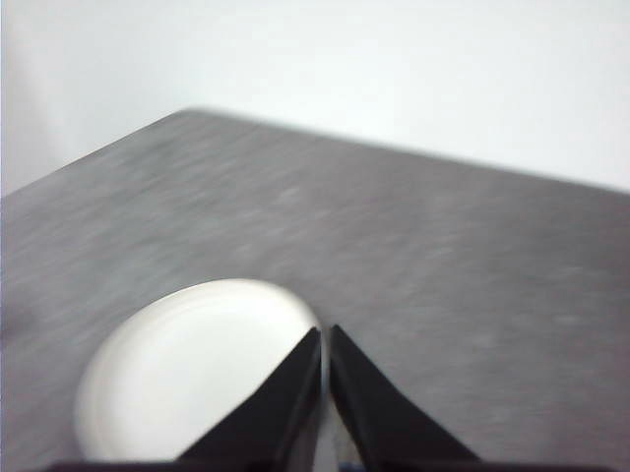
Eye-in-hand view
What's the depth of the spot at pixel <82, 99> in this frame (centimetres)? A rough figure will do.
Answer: 111 cm
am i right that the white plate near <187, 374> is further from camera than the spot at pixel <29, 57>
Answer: No
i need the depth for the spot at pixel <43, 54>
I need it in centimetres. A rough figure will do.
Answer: 106 cm
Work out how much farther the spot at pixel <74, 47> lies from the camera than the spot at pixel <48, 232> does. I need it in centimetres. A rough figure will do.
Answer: 37 cm
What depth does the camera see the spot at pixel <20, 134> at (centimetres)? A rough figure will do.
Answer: 101 cm
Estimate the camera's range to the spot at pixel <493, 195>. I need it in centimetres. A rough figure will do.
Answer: 64 cm
